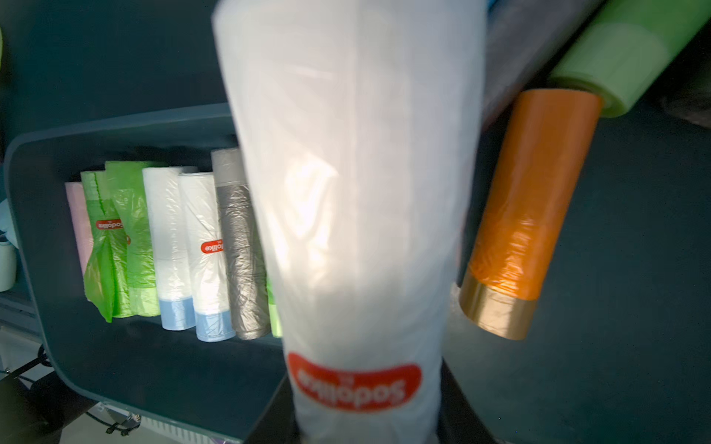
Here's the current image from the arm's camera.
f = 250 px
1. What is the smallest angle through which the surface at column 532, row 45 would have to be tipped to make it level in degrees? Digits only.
21
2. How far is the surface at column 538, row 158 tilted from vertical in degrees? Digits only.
79
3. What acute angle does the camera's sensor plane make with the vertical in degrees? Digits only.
71
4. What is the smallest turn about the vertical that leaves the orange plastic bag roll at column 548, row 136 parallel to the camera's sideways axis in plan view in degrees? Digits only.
79
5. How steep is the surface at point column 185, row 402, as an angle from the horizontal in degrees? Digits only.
79
